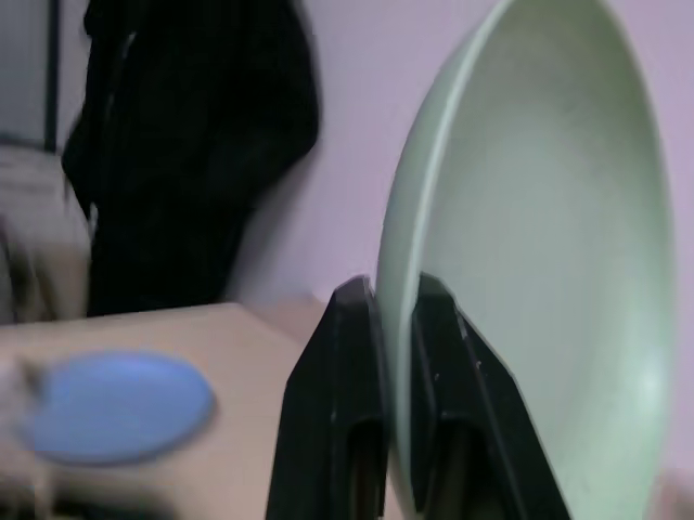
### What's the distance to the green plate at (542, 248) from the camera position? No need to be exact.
15 cm

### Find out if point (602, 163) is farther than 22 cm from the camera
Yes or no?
No

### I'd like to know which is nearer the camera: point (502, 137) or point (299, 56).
Point (502, 137)

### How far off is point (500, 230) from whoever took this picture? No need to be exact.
13 cm

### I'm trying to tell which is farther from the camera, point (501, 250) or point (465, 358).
Point (501, 250)

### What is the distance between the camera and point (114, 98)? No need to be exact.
86 cm

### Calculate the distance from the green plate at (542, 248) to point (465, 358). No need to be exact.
10 cm

